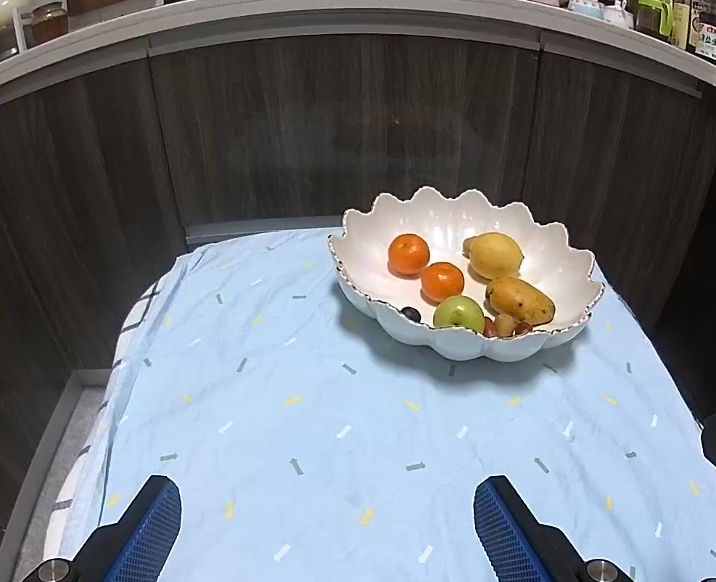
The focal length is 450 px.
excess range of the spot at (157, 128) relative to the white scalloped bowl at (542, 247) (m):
0.122
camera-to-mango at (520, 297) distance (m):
0.427
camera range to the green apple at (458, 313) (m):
0.390
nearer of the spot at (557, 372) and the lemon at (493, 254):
spot at (557, 372)
